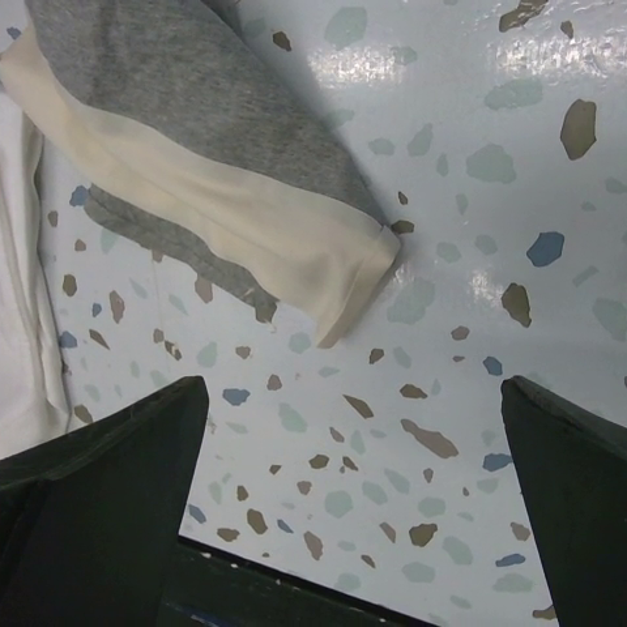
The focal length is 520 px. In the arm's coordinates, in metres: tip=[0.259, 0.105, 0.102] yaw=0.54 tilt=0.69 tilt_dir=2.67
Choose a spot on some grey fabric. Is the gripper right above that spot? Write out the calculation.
Grey fabric: pixel (161, 64)
Where the gripper would land: (436, 303)
Gap right in the picture ≈ -0.105 m
Gap up in the picture ≈ 0.098 m
Picture right, in the arm's axes = (cos(yaw), sin(yaw)) = (cos(0.54), sin(0.54)) = (0.858, 0.514)
Picture up, in the arm's axes = (-sin(yaw), cos(yaw)) = (-0.514, 0.858)
Move = gap right · picture right + gap up · picture up = -0.105 · (0.858, 0.514) + 0.098 · (-0.514, 0.858) = (-0.140, 0.030) m
Goal = tip + move = (0.259, 0.105) + (-0.140, 0.030) = (0.119, 0.135) m
Distance to move = √((-0.140)² + 0.030²) = 0.143 m
Lined up (within 0.02 m)? 0.143 ≥ 0.02, so no
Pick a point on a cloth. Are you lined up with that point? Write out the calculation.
Cloth: pixel (315, 251)
Where the gripper would land: (436, 303)
Gap right in the picture ≈ -0.047 m
Gap up in the picture ≈ 0.025 m
Picture right, in the arm's axes = (cos(yaw), sin(yaw)) = (cos(0.54), sin(0.54)) = (0.858, 0.514)
Picture up, in the arm's axes = (-sin(yaw), cos(yaw)) = (-0.514, 0.858)
Move = gap right · picture right + gap up · picture up = -0.047 · (0.858, 0.514) + 0.025 · (-0.514, 0.858) = (-0.053, -0.003) m
Goal = tip + move = (0.259, 0.105) + (-0.053, -0.003) = (0.206, 0.102) m
Distance to move = √((-0.053)² + (-0.003)²) = 0.053 m
Lined up (within 0.02 m)? 0.053 ≥ 0.02, so no
